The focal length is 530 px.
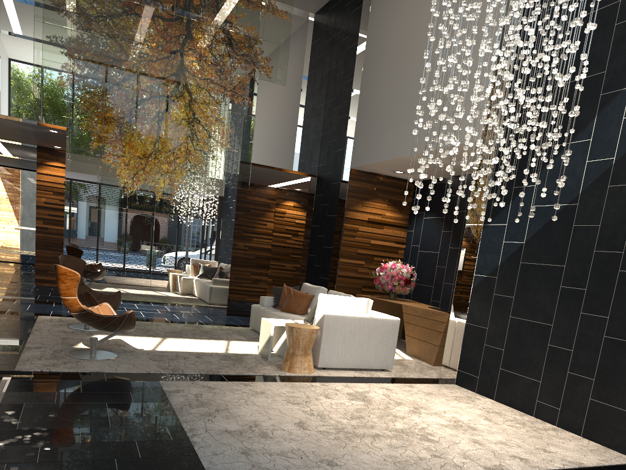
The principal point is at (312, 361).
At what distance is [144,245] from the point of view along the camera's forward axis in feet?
29.9

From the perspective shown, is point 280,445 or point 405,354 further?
point 405,354

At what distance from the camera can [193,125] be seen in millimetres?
8133

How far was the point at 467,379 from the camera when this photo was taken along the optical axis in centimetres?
608

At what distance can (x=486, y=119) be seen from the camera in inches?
152

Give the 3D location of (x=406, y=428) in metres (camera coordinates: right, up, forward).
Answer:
(0.76, -0.55, 4.31)

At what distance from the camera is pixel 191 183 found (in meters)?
8.31

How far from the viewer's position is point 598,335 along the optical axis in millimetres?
4575

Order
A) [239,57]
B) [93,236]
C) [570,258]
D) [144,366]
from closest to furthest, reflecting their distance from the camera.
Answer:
[570,258] < [144,366] < [239,57] < [93,236]

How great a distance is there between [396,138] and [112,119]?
13.6 feet

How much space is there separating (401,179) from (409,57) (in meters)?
2.17

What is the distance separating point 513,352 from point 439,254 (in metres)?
3.63

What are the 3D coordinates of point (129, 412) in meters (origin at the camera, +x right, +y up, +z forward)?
(-1.37, -0.38, 3.93)

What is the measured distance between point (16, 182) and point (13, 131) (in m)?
7.58

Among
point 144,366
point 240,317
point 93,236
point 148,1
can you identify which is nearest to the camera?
point 144,366

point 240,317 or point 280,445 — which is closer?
point 280,445

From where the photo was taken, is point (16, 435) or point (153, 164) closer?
point (16, 435)

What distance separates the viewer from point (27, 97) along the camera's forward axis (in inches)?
314

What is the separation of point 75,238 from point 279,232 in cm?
548

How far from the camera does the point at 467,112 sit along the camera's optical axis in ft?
20.4

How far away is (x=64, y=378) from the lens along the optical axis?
459cm

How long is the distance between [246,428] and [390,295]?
18.0ft

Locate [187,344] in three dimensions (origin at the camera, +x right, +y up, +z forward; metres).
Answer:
(-1.60, 0.22, 6.73)
